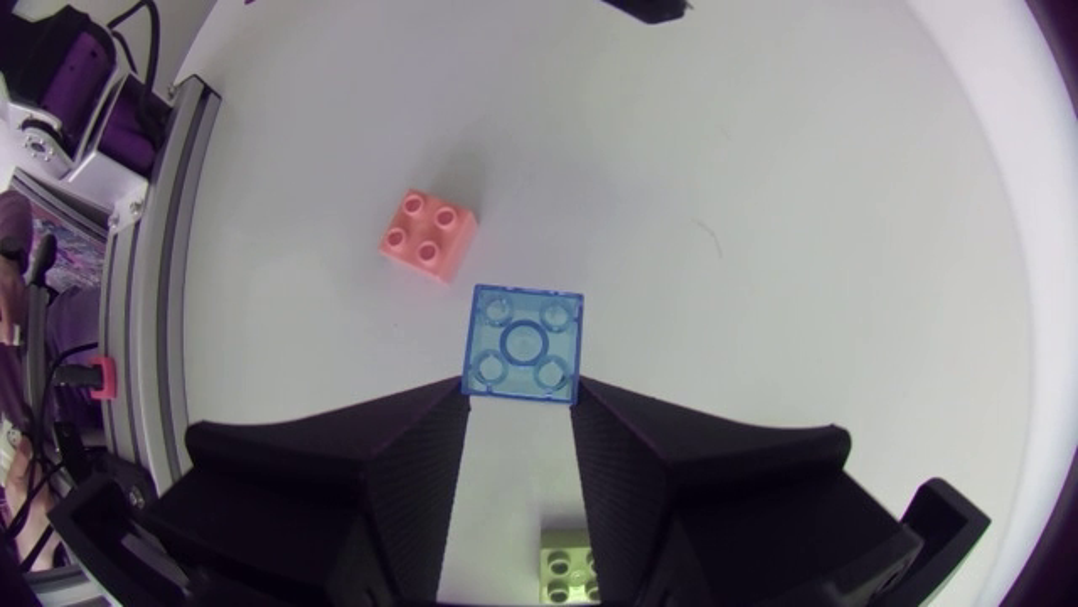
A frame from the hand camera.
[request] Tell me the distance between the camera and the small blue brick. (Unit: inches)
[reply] 4.0 inches
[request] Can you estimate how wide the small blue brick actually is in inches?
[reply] 1.2 inches
